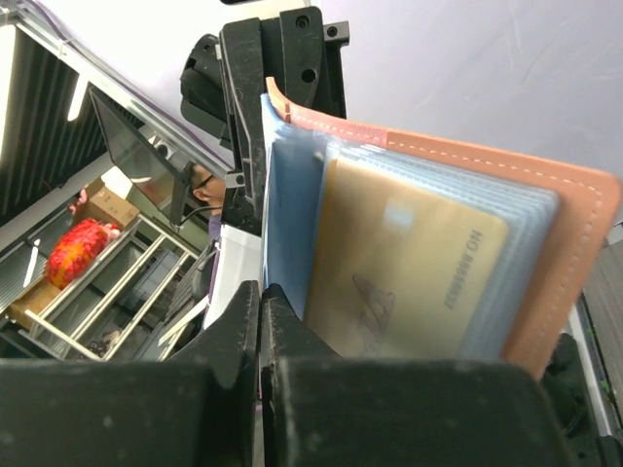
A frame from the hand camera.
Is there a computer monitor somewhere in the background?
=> Yes, there is a dark monitor on the left side.
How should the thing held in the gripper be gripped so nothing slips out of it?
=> Firmly but gently, keeping it closed.
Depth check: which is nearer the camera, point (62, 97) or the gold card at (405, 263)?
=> The gold card at (405, 263).
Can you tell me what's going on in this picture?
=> A black gripper holds an orange-brown card holder with clear plastic sleeves and a gold card, in a room with metal shelving, a monitor and a partly hidden person in the background.
